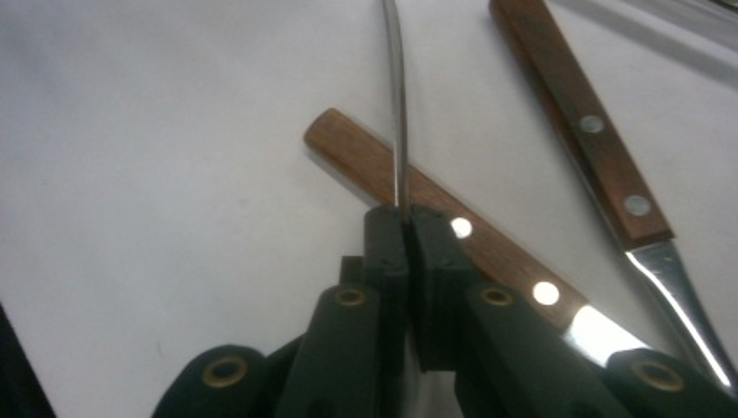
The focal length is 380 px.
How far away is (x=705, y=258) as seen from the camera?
4.03 inches

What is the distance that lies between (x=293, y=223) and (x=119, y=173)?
0.08 meters

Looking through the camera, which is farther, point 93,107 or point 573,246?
point 93,107

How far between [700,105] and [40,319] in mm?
230

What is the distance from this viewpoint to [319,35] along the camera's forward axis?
154 mm

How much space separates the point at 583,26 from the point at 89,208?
195 mm

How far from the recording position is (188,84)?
15.7cm

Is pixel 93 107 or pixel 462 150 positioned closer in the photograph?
pixel 462 150

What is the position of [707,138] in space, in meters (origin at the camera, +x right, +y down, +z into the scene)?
(0.102, -0.021, 0.113)

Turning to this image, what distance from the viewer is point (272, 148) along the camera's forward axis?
13.9 cm

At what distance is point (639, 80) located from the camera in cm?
12.3

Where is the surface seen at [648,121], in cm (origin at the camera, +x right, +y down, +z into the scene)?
(8.8, -2.8, 11.8)

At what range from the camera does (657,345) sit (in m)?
0.10

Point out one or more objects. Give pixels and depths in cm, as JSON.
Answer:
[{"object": "utensil", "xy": [397, 105], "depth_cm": 13.4}, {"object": "wooden-handled knife", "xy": [383, 164], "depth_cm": 11.8}]

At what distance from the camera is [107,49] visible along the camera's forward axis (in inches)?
6.78

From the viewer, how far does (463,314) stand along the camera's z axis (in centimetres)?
6.8

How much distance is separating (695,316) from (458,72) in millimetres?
100

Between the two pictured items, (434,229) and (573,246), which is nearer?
(434,229)
